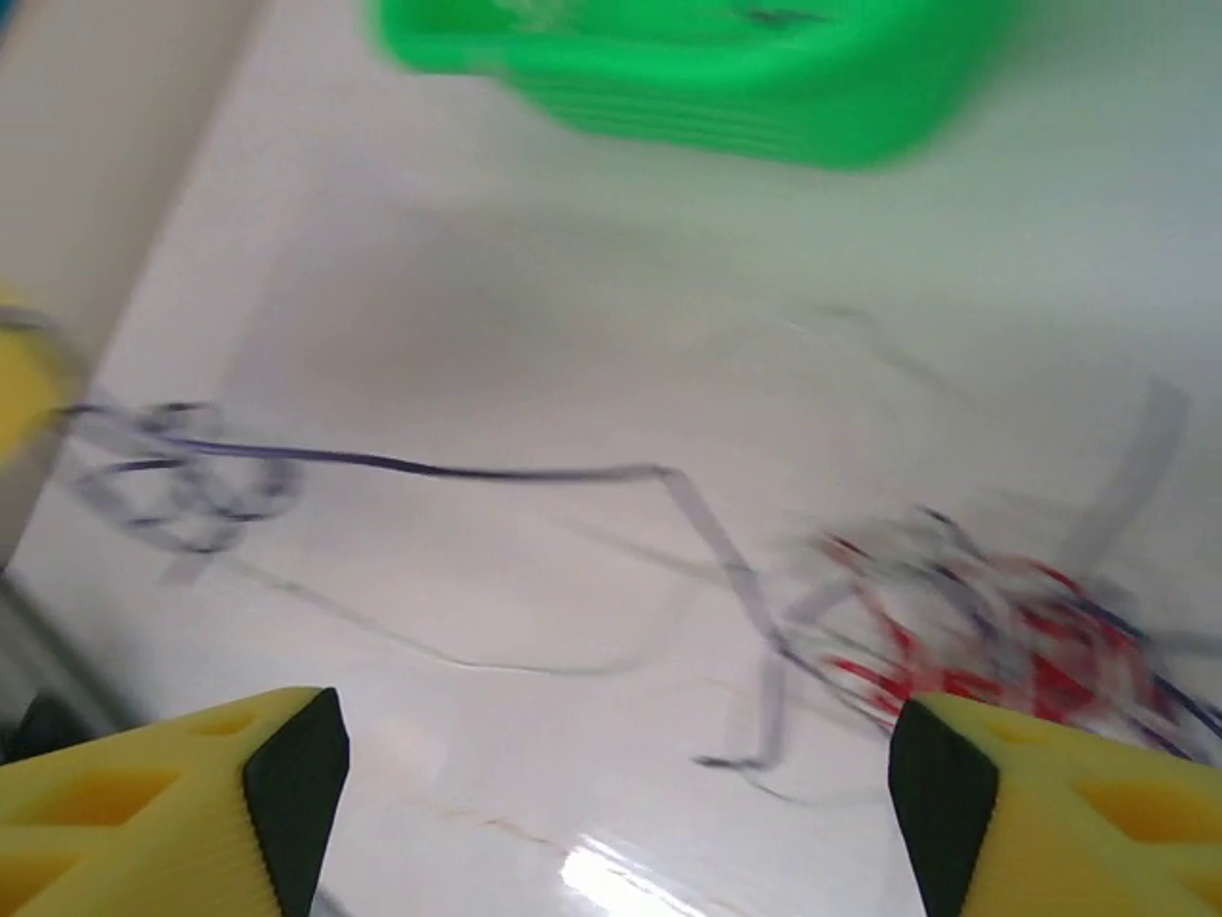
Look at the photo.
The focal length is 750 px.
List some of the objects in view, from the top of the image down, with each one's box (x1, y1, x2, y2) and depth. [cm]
- green plastic basket: [372, 0, 1022, 168], 20.8 cm
- dark blue wire: [63, 403, 817, 674], 44.8 cm
- dark blue wire: [918, 506, 985, 560], 22.1 cm
- red wire bundle: [815, 537, 1172, 726], 19.5 cm
- dark blue wire: [920, 564, 1001, 646], 21.6 cm
- dark blue wire: [1071, 598, 1222, 739], 17.8 cm

